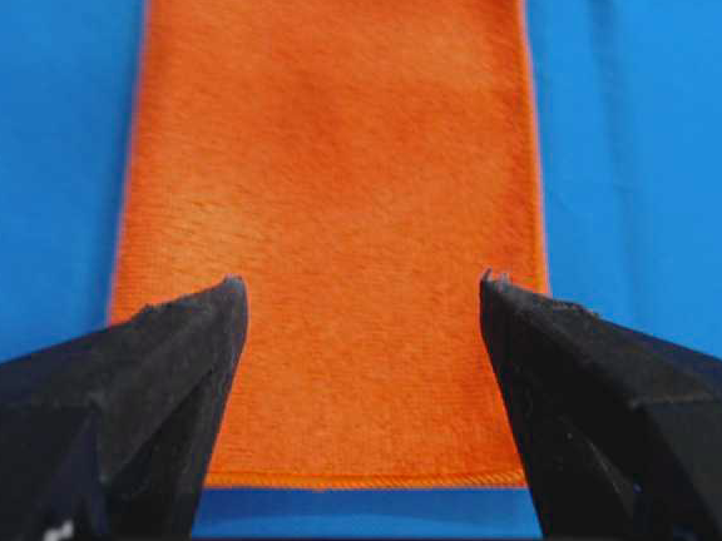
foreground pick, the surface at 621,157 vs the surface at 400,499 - The surface at 400,499
